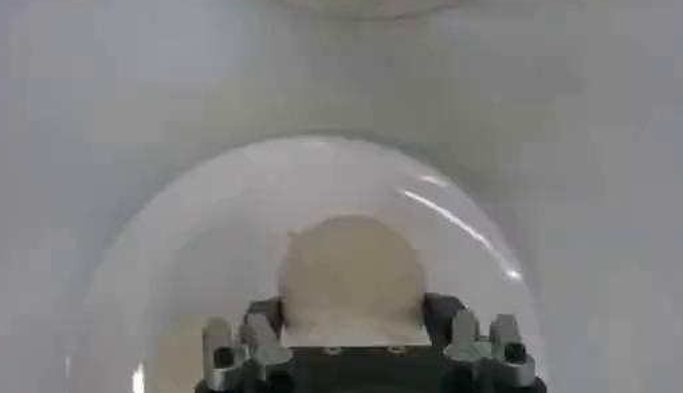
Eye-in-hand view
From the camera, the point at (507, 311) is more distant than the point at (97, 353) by 5 cm.
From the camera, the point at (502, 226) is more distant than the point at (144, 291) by 5 cm.
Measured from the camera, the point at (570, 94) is 36 cm away.
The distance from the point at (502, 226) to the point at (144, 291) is 26 cm.
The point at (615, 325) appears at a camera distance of 35 cm.
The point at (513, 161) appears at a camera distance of 35 cm.
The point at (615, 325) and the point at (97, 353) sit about 38 cm from each other.
